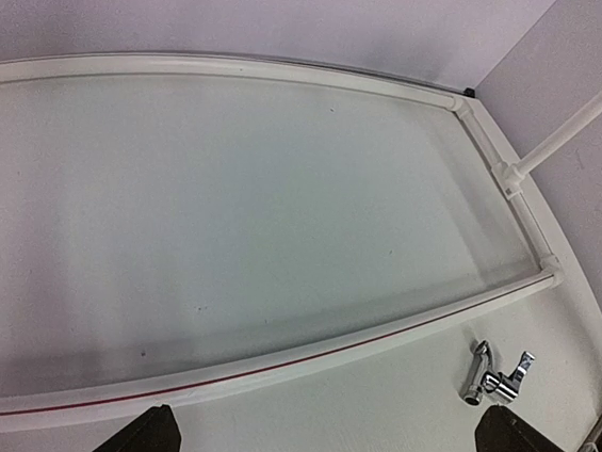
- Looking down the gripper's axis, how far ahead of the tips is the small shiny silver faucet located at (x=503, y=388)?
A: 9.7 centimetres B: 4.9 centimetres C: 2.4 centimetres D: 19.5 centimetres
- D
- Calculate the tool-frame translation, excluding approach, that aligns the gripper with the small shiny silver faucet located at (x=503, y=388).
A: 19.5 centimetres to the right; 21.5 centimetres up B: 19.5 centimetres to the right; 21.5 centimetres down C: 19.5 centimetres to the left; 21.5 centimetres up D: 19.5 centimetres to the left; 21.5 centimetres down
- B
